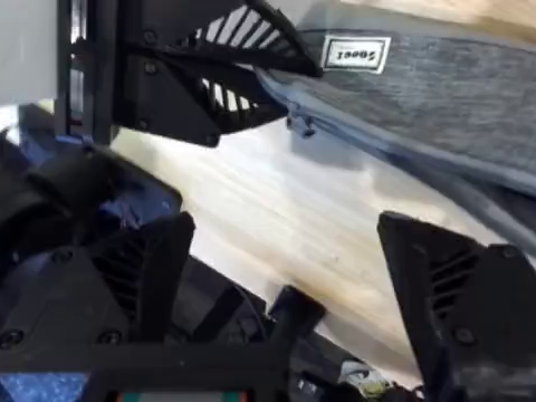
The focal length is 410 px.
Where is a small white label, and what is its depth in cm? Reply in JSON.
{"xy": [353, 54], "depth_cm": 22.3}
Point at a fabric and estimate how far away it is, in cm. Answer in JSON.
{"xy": [499, 116], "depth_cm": 18.0}
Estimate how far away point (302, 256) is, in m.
0.37
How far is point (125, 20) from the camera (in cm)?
18.5
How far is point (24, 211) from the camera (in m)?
0.31
